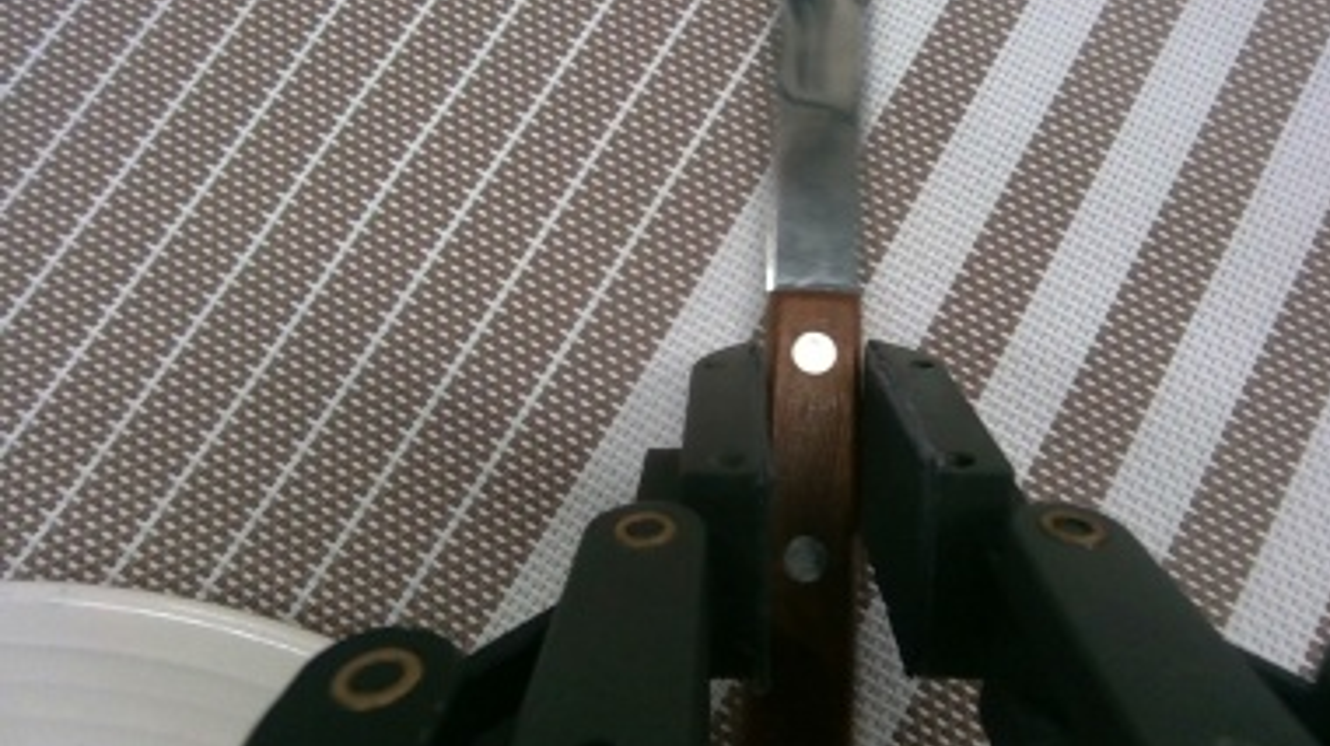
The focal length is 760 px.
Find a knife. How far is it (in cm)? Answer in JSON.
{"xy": [796, 712], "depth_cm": 8.1}
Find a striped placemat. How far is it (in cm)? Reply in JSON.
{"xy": [390, 201], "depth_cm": 11.9}
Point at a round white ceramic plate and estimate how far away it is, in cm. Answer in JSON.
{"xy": [145, 674], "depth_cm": 7.4}
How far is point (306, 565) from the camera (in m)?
0.109
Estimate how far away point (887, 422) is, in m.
0.081
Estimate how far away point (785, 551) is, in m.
0.085
